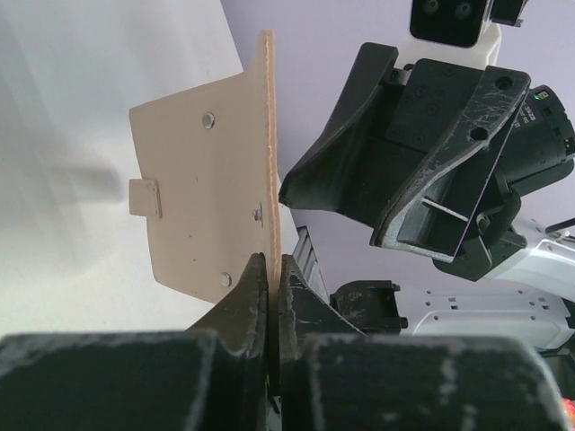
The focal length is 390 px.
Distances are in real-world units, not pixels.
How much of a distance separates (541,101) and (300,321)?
26.3 cm

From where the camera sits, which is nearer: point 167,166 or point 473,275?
point 167,166

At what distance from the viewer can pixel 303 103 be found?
0.71 meters

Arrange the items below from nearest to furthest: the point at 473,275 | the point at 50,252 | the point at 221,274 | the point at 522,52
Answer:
the point at 221,274 < the point at 50,252 < the point at 473,275 < the point at 522,52

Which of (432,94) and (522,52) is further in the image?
(522,52)

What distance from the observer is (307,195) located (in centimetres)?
19.2

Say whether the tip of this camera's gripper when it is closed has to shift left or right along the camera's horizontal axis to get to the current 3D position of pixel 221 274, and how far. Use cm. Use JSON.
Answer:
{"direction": "left", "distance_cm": 2.3}

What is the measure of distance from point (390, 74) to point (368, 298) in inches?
11.58

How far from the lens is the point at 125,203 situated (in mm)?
284

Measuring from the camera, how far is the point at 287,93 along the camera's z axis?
2.312ft

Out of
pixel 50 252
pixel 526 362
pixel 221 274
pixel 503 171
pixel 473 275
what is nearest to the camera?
pixel 526 362

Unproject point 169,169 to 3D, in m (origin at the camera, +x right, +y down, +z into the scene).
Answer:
(-0.056, -0.022, 0.180)

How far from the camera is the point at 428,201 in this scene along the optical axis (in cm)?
17.9

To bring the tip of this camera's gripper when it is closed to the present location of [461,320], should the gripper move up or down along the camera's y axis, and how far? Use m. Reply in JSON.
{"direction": "down", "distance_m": 0.100}

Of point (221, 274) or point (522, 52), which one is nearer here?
point (221, 274)

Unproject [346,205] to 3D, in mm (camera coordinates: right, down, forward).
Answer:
(36, -6, 237)

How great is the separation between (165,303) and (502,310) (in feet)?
1.22

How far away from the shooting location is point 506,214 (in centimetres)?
30.5

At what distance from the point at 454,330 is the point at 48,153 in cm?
42.4

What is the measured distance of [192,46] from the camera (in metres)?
0.48

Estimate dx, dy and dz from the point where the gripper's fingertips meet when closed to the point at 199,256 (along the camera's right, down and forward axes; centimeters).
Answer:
(-3.4, 0.0, 2.4)

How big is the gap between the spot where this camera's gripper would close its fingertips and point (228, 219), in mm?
25

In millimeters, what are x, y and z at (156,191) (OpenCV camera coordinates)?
(-65, -12, 190)

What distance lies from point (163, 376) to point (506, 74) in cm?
21.8

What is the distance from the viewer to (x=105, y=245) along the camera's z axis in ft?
0.83

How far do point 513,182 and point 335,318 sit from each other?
0.848 feet

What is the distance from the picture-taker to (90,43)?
0.946 feet
